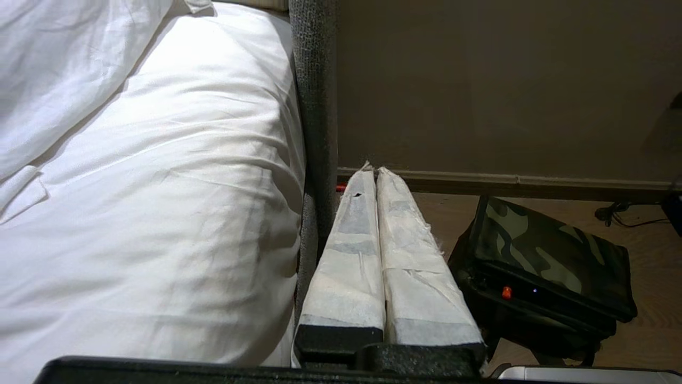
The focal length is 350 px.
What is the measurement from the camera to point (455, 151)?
92.2 cm

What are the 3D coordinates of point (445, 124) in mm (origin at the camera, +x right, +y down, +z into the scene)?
(266, -185, 857)

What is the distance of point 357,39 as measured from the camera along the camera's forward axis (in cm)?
70.8

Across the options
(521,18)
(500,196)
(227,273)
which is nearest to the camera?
(227,273)

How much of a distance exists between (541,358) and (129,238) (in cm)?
83.8

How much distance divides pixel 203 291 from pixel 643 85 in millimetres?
962

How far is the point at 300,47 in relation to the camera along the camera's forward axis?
0.432 metres

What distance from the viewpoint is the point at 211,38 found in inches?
16.53

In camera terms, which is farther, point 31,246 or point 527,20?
point 527,20

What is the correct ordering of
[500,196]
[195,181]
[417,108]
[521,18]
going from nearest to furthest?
[195,181] → [521,18] → [417,108] → [500,196]

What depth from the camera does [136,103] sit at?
1.124 feet

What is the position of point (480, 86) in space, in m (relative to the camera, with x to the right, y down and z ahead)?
(0.320, -0.252, 0.772)

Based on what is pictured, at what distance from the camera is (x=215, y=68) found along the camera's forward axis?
1.280ft

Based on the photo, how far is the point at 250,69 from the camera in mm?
404

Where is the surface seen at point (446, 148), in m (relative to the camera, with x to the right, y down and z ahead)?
(0.287, -0.133, 0.914)

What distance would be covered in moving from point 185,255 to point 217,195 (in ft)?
0.205

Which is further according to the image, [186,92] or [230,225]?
[186,92]

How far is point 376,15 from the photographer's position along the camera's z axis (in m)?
0.669

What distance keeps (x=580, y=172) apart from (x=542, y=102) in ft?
0.973

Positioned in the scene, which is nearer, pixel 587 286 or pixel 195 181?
pixel 195 181

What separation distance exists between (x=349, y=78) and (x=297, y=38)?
14.43 inches

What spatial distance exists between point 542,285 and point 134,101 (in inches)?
29.03

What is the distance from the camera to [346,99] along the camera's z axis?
0.821 m
